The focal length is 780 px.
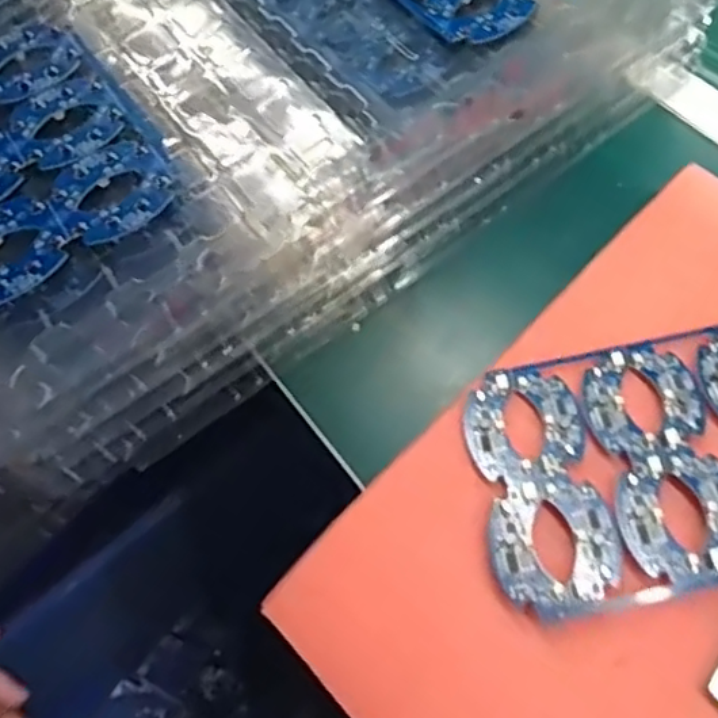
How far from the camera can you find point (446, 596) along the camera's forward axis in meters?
0.434

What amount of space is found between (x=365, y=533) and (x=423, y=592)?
4.4 centimetres

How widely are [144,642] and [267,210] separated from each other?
2.939ft

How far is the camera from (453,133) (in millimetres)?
447

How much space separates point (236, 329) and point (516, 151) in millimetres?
213

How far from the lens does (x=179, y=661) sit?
1.166 metres

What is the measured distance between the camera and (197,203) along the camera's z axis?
1.542ft

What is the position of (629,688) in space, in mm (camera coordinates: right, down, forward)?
(134, 157, 398)

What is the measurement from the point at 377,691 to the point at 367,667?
12mm

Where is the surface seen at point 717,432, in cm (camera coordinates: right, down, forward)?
(20.1, 4.0, 42.6)

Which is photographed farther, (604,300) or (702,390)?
(604,300)

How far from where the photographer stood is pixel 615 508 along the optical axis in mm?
420

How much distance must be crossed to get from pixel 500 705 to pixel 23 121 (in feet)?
1.419

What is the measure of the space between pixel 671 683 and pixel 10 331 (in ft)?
1.270

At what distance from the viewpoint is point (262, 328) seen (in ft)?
1.560

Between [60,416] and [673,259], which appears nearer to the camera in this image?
[60,416]

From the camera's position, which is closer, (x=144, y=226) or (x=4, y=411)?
(x=4, y=411)

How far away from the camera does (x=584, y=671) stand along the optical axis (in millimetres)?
407

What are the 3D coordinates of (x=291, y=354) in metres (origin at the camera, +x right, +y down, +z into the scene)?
(-0.040, -0.006, 0.506)

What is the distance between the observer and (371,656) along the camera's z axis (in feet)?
1.415

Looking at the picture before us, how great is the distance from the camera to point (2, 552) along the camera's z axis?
0.930 metres
